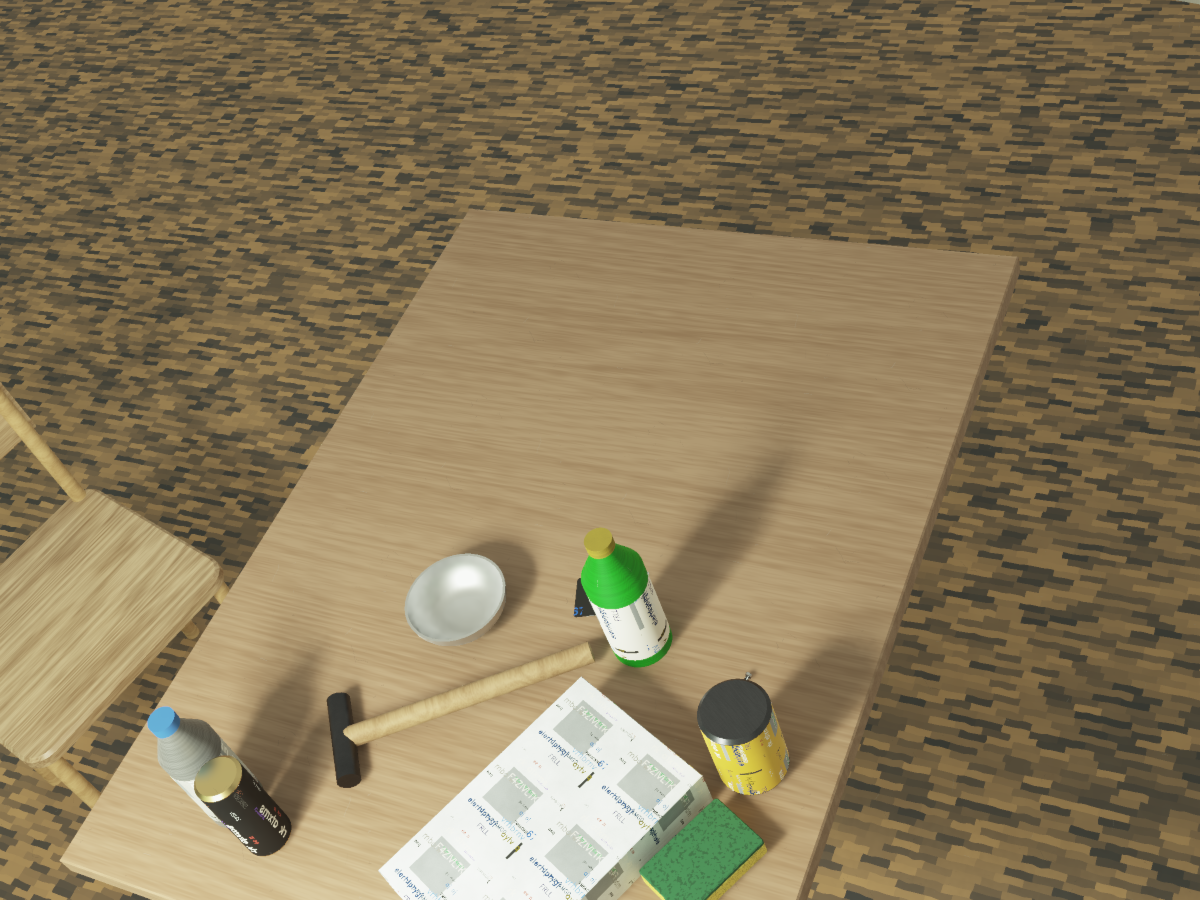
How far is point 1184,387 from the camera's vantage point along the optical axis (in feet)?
9.41

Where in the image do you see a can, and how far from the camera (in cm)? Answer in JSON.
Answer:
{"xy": [743, 736], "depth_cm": 146.0}

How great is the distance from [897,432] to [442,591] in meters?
0.57

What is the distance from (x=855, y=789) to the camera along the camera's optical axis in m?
2.52

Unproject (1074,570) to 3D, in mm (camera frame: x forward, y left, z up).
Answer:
(2677, -832, -211)

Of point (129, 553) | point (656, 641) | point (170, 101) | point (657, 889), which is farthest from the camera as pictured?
point (170, 101)

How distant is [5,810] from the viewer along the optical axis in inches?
116.33

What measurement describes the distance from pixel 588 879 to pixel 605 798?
0.09 m

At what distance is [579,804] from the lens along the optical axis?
4.994ft

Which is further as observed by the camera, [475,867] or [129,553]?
[129,553]

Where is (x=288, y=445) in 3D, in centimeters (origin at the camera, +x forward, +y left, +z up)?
(340.8, 69.5, 1.0)

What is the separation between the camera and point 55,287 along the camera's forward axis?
158.81 inches

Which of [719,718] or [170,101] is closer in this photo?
[719,718]

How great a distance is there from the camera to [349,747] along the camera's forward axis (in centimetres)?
167.8

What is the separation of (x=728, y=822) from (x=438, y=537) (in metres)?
0.56

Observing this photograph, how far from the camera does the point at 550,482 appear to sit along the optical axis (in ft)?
6.18

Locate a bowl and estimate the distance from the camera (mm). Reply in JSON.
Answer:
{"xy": [456, 600], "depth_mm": 1797}

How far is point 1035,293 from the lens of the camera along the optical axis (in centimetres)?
311.7

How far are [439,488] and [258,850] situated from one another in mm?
508
